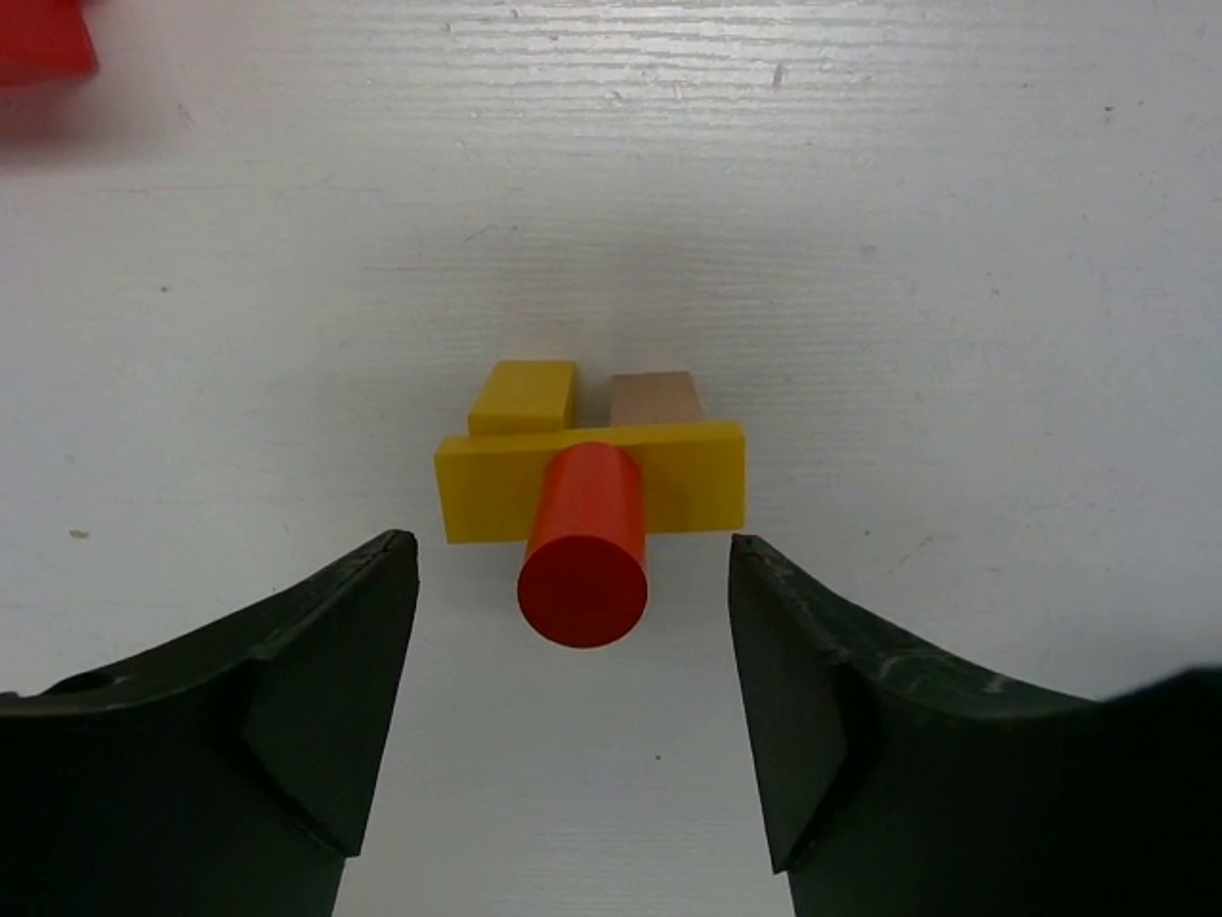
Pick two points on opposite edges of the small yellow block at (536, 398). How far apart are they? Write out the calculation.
Real span ~ 2.7 cm
Endpoints: (478, 398), (575, 398)
Span in the image = 575 - 478 = 97 px
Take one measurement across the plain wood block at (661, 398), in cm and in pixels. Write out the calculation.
Real span ~ 2.5 cm
Endpoints: (610, 401), (698, 396)
Span in the image = sqrt((698 - 610)**2 + (401 - 396)**2) = 88 px
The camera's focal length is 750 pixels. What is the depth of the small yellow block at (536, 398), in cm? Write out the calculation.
Distance = focal length * real span / span in the image = 750 * 2.7 / 97 = 20.9 cm
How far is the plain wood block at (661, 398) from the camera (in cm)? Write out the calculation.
Distance = focal length * real span / span in the image = 750 * 2.5 / 88 = 21.3 cm
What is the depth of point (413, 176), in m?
0.216
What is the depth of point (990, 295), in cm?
22.3
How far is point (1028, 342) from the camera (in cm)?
22.8
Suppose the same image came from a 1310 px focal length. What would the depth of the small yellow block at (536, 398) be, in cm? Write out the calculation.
Distance = focal length * real span / span in the image = 1310 * 2.7 / 97 = 36.5 cm
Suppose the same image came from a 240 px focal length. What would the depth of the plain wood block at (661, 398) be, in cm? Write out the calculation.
Distance = focal length * real span / span in the image = 240 * 2.5 / 88 = 6.8 cm
